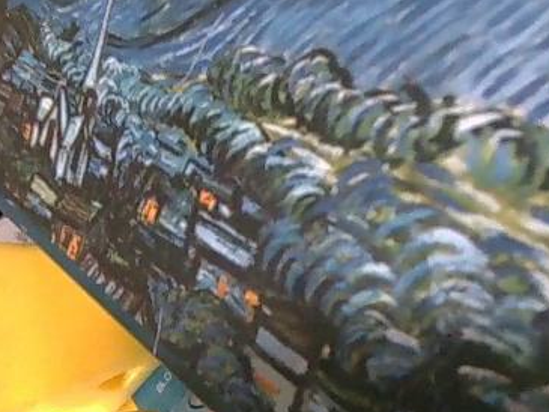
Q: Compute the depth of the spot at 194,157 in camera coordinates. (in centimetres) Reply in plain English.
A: Along the camera's viewing axis, the spot at 194,157 is 6.3 cm out.
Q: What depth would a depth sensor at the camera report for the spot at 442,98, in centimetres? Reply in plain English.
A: From the lens, the spot at 442,98 is about 4.5 cm away.
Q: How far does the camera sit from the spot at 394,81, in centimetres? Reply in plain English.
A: Along the camera's viewing axis, the spot at 394,81 is 4.8 cm out.
